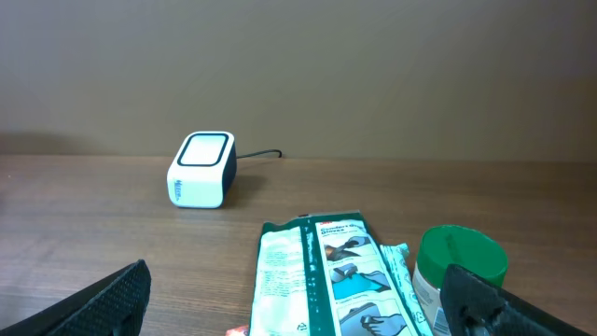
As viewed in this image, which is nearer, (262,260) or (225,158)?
(262,260)

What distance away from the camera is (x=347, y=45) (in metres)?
0.533

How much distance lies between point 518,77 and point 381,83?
0.232 meters

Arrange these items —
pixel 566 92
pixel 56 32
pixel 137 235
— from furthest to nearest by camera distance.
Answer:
pixel 56 32 → pixel 566 92 → pixel 137 235

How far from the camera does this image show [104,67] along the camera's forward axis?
0.609 metres

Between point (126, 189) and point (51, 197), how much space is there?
0.125 meters

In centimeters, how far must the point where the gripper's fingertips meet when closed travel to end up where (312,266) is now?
22.7

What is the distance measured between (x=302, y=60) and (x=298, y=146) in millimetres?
171

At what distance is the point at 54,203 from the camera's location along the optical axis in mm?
506

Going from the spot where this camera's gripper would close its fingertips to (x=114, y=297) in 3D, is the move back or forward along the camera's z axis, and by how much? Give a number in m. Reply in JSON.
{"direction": "back", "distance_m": 0.018}

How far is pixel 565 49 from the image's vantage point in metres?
0.492

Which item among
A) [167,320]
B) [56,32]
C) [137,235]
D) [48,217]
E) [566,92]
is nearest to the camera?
[167,320]

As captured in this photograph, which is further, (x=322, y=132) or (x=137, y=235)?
(x=322, y=132)

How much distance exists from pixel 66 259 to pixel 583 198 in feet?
2.440

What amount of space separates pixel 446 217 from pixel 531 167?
26.9cm

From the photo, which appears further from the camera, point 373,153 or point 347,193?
point 373,153

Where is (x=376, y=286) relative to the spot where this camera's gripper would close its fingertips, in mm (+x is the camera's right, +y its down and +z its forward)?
(71, 70, 170)

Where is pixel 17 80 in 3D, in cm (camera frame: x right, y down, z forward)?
(-60.2, -18.6, 64.9)

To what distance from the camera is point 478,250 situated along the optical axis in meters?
0.247

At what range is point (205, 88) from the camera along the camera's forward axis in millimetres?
603

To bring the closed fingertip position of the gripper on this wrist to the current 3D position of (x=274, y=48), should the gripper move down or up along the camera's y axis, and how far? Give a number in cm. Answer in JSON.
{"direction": "up", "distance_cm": 25.2}

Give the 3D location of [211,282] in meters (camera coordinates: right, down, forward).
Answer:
(-0.095, 0.130, 0.339)

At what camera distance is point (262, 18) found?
53.0 cm

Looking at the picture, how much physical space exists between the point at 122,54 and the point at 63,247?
383mm

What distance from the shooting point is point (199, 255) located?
38.0cm

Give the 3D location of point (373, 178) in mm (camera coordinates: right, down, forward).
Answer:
(140, 21, 547)

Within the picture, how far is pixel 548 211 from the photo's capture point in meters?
0.437
